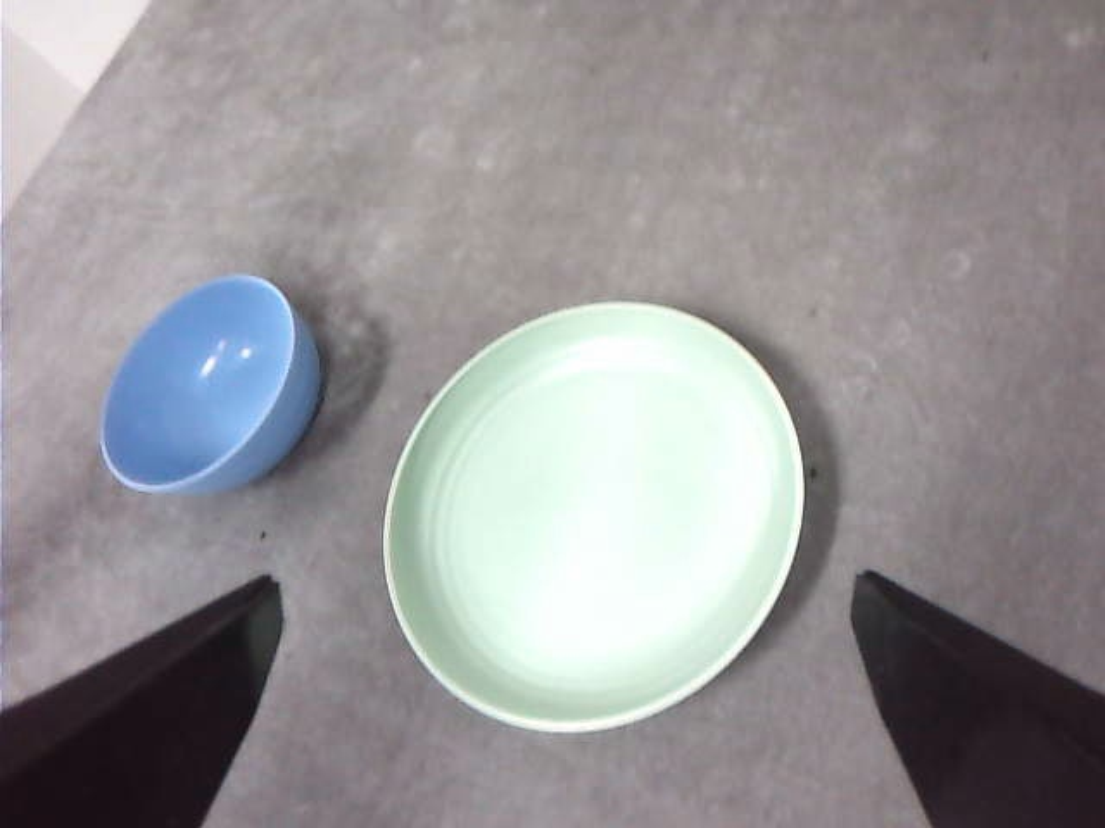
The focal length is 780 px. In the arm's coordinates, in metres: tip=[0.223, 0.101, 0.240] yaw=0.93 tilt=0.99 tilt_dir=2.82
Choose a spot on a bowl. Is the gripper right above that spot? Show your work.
Bowl: pixel (208, 385)
Spot straight below the gripper: (811, 766)
Gap right in the picture ≈ -0.331 m
Gap up in the picture ≈ 0.230 m
Picture right, in the arm's axes = (cos(yaw), sin(yaw)) = (cos(0.93), sin(0.93)) = (0.598, 0.802)
Picture up, in the arm's axes = (-sin(yaw), cos(yaw)) = (-0.802, 0.598)
Move = gap right * picture right + gap up * picture up = -0.331 * (0.598, 0.802) + 0.230 * (-0.802, 0.598) = (-0.382, -0.128) m
New position = tip + move = (0.223, 0.101) + (-0.382, -0.128) = (-0.159, -0.027) m
Distance to move = sqrt((-0.382)^2 + (-0.128)^2) = 0.403 m
Lined up (within 0.02 m)? 0.403 >= 0.02, so no
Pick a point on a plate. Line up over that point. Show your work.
Plate: pixel (594, 513)
Spot straight below the gripper: (811, 766)
Gap right in the picture ≈ -0.080 m
Gap up in the picture ≈ 0.109 m
Picture right, in the arm's axes = (cos(yaw), sin(yaw)) = (cos(0.93), sin(0.93)) = (0.598, 0.802)
Picture up, in the arm's axes = (-sin(yaw), cos(yaw)) = (-0.802, 0.598)
Move = gap right * picture right + gap up * picture up = -0.080 * (0.598, 0.802) + 0.109 * (-0.802, 0.598) = (-0.135, 0.001) m
New position = tip + move = (0.223, 0.101) + (-0.135, 0.001) = (0.088, 0.102) m
Distance to move = sqrt((-0.135)^2 + 0.001^2) = 0.135 m
Lined up to begin with (within 0.02 m)? 0.135 >= 0.02, so no
